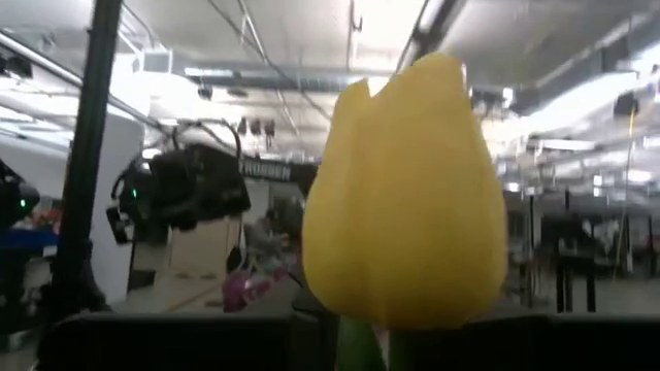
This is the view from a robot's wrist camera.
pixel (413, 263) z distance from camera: 0.06 m
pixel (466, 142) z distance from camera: 0.07 m
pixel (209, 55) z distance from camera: 3.90 m
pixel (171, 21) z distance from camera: 3.41 m
